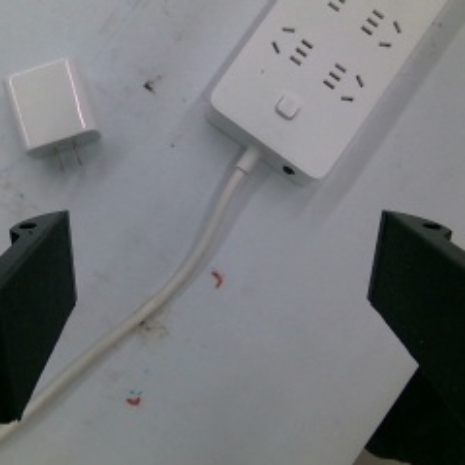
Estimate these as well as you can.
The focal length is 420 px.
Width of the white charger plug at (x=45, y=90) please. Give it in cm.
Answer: 4.3
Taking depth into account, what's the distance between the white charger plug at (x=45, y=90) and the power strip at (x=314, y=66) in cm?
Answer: 16.3
